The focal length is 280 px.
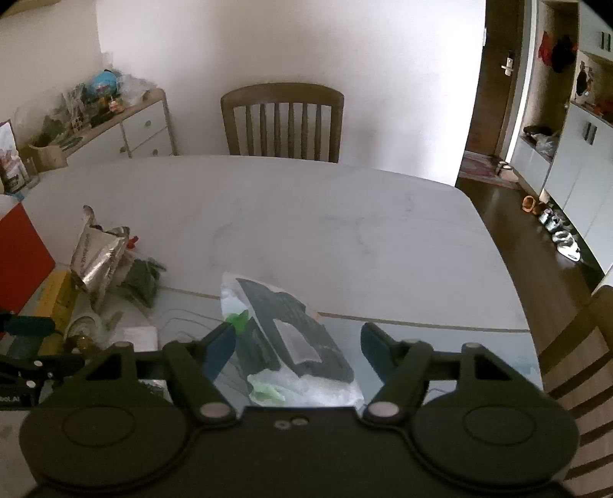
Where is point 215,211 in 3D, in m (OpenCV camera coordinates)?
(-0.108, -0.064, 0.349)

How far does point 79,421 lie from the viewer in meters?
0.040

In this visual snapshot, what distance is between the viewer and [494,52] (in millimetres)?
1574

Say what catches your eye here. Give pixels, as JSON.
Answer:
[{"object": "plastic bag", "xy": [290, 340]}]

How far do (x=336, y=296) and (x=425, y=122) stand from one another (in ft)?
3.274

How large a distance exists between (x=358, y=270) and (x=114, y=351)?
232mm

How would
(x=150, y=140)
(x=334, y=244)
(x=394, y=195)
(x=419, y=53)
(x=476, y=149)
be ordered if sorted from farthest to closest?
(x=476, y=149) → (x=150, y=140) → (x=419, y=53) → (x=394, y=195) → (x=334, y=244)

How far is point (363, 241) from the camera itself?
0.996 feet

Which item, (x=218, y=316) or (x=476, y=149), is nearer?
(x=218, y=316)

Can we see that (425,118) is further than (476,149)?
No

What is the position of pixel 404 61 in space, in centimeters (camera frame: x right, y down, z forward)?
(37.1, -71.4, 78.6)

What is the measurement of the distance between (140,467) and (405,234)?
1.056 feet

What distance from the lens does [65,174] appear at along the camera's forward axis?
0.514 metres

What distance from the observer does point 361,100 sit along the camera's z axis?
92.8 cm

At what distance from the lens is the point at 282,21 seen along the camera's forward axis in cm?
74.7

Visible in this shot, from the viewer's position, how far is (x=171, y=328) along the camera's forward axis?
0.745 ft

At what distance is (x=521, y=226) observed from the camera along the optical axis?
5.104 ft

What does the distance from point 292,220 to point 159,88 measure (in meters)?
1.121
